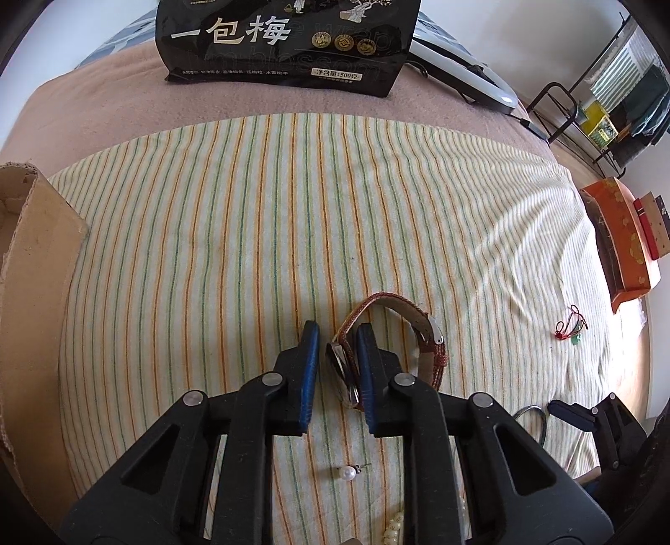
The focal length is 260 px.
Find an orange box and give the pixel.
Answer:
[624, 243]

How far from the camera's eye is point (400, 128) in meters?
0.192

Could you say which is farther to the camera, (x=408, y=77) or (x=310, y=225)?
(x=408, y=77)

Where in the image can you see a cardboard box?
(33, 260)

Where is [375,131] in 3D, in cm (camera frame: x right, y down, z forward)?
(3.1, -10.6, 18.4)

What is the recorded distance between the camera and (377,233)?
0.496ft

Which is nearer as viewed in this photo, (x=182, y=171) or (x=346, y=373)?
(x=346, y=373)

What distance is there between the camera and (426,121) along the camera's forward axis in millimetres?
216

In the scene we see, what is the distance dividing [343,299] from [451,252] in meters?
0.082

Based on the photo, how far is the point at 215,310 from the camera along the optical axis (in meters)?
0.117

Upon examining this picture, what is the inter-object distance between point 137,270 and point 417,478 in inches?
6.04

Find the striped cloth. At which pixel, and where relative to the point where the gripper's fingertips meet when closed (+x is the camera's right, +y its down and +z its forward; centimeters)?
(251, 231), offset (-4.6, -5.3, 0.5)

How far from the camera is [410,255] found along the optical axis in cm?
15.1

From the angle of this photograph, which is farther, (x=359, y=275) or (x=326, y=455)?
(x=359, y=275)

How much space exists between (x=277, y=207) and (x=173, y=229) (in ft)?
0.205

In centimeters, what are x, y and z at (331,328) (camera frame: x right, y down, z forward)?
(-0.2, 3.2, 12.7)

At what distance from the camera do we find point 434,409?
2.38 inches

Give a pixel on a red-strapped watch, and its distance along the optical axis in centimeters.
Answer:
[435, 356], 11.2 centimeters

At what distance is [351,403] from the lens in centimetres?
9.9

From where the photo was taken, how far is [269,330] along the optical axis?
120 millimetres
